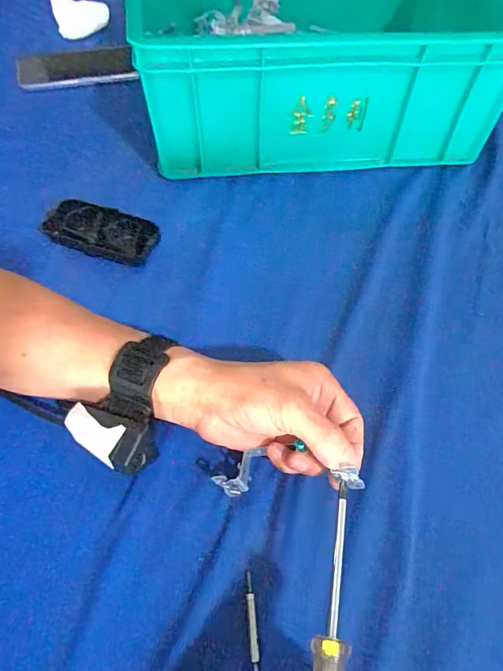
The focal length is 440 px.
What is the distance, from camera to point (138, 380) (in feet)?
1.026

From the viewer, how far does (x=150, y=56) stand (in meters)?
0.426

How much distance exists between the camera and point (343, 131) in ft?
1.683

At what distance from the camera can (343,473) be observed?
284 millimetres

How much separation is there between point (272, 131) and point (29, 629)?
53.5 centimetres

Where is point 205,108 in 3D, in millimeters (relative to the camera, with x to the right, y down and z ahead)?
(-46, -233, 475)

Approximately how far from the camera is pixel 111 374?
321 millimetres

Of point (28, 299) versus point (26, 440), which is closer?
point (28, 299)

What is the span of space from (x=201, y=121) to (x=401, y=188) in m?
0.246

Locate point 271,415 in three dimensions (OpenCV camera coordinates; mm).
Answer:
(14, 55, 284)

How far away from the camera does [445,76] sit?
1.525 feet

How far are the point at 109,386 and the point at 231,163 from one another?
1.060 feet

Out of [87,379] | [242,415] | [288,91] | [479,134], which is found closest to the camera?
[242,415]

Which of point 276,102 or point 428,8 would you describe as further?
point 428,8

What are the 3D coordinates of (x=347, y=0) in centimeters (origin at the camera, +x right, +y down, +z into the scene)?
(14.1, -47.4, 65.5)

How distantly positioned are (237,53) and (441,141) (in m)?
0.264

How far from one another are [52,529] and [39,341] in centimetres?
20.6

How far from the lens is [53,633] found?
0.353m

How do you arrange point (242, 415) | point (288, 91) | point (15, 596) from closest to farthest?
point (242, 415)
point (15, 596)
point (288, 91)

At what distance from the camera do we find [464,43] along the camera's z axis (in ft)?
1.428

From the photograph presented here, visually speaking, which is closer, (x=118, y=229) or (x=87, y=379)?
(x=87, y=379)

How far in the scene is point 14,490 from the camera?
0.446 meters

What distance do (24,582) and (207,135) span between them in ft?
1.578
